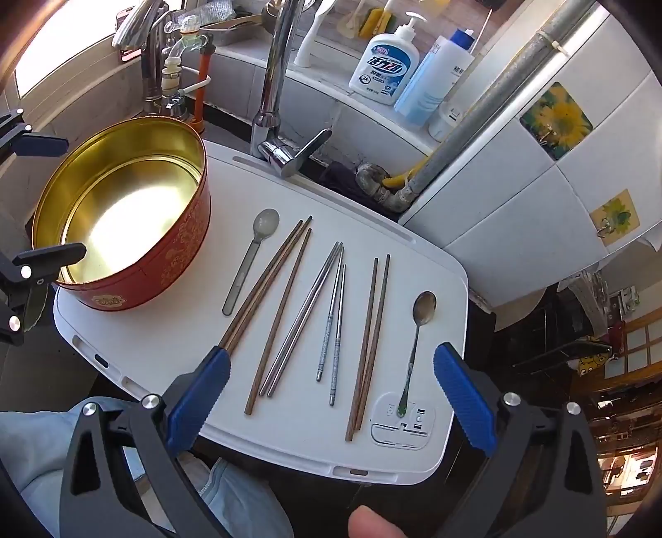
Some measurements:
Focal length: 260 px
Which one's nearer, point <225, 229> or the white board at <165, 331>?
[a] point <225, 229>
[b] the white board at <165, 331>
b

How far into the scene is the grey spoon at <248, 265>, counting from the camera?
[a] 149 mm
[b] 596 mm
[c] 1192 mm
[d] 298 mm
d

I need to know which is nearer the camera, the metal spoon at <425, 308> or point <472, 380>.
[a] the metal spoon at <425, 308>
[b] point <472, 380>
b

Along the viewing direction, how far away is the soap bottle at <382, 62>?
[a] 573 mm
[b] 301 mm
b

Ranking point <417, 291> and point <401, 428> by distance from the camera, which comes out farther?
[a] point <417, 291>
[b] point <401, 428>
a

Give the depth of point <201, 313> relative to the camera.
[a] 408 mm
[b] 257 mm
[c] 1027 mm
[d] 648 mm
b

